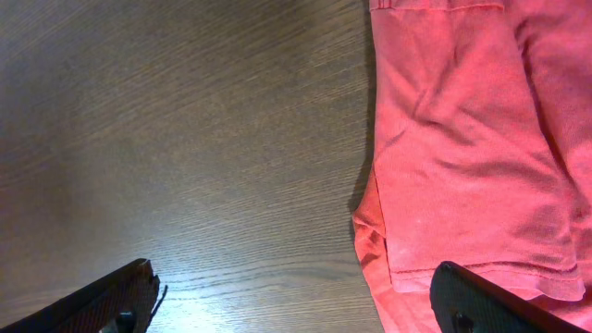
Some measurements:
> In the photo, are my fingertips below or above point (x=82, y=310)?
above
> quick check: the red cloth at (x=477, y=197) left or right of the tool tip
right
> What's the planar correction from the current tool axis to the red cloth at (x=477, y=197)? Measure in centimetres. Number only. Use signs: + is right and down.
12, 3
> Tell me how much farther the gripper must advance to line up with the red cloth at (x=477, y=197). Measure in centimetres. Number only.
9
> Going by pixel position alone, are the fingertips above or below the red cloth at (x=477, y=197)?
below
